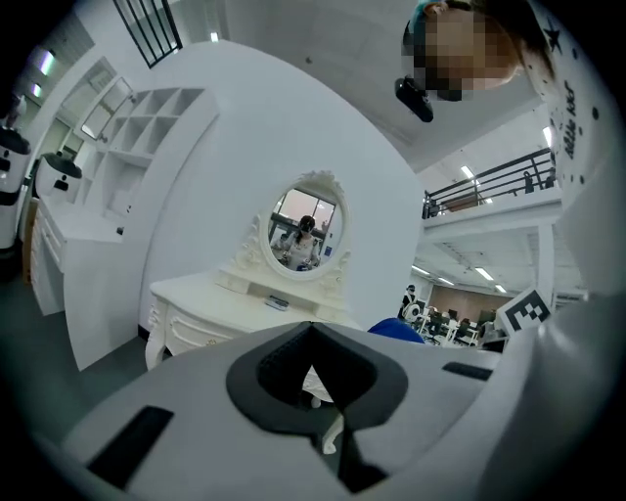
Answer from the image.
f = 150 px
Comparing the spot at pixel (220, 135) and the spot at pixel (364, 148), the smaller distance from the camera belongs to the spot at pixel (220, 135).
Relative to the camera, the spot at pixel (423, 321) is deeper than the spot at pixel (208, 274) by 339 centimetres.
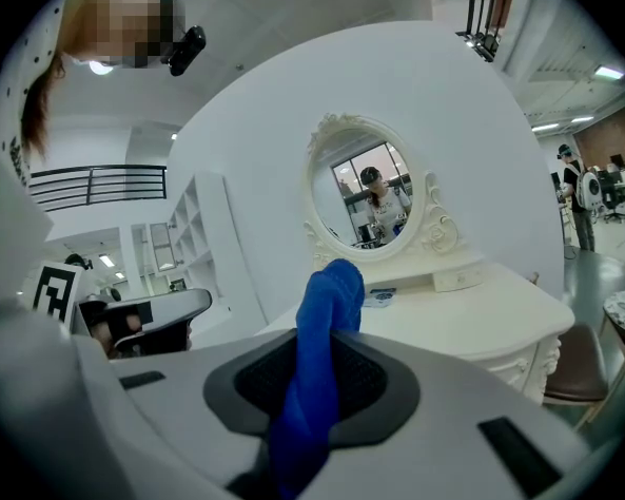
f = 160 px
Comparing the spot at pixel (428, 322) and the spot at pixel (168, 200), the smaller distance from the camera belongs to the spot at pixel (428, 322).
